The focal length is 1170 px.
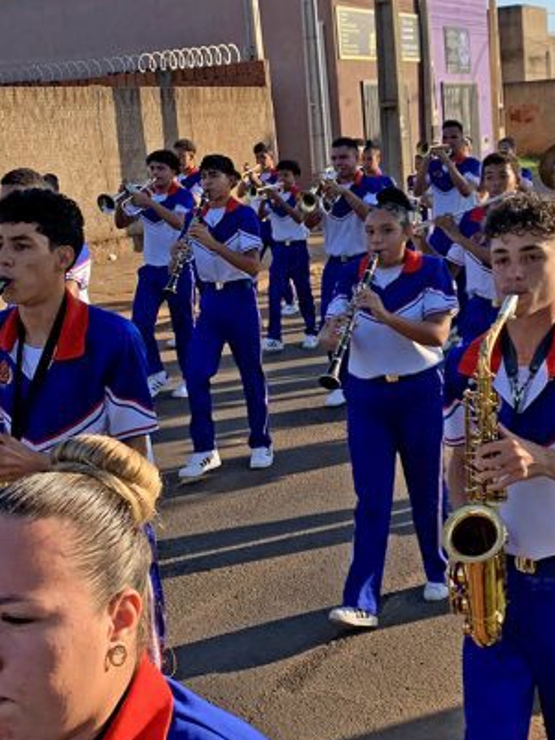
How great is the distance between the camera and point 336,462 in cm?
911

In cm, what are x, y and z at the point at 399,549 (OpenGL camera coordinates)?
(78, -114, -735)

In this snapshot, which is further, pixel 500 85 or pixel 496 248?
pixel 500 85

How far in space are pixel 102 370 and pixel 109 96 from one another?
16.1m

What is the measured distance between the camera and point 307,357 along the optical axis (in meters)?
13.0

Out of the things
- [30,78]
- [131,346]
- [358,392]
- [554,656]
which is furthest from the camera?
[30,78]

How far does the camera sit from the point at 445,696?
5.35 metres

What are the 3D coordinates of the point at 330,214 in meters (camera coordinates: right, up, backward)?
(0.55, 1.56, -11.91)

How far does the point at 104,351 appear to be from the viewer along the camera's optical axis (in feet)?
15.5

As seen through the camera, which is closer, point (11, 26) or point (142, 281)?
point (142, 281)

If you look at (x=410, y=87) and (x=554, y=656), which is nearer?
(x=554, y=656)

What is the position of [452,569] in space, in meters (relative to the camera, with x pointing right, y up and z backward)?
(0.52, -0.59, -3.43)

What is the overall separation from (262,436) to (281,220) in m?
4.68

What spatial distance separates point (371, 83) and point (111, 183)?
39.9 feet

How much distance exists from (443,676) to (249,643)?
42.6 inches

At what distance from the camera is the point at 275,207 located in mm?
13015

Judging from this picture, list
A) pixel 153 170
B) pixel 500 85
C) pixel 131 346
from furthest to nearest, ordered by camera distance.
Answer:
1. pixel 500 85
2. pixel 153 170
3. pixel 131 346

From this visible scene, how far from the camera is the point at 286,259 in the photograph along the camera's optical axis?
43.9 ft

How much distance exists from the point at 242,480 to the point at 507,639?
554cm

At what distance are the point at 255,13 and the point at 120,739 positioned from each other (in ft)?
78.1

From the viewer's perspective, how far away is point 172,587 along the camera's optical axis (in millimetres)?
6944

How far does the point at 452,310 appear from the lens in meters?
6.00

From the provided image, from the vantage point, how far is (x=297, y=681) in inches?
221
